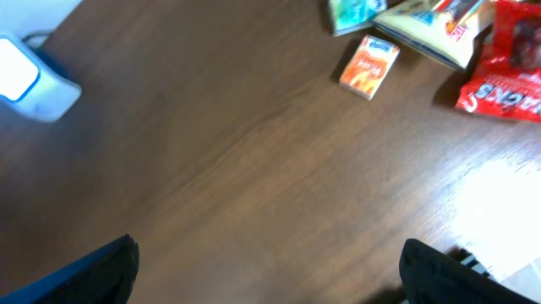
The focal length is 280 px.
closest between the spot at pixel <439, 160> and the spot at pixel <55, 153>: the spot at pixel <439, 160>
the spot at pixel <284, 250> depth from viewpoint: 0.43m
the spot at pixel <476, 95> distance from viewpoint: 0.36m
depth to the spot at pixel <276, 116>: 0.44m
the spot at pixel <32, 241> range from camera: 0.52m
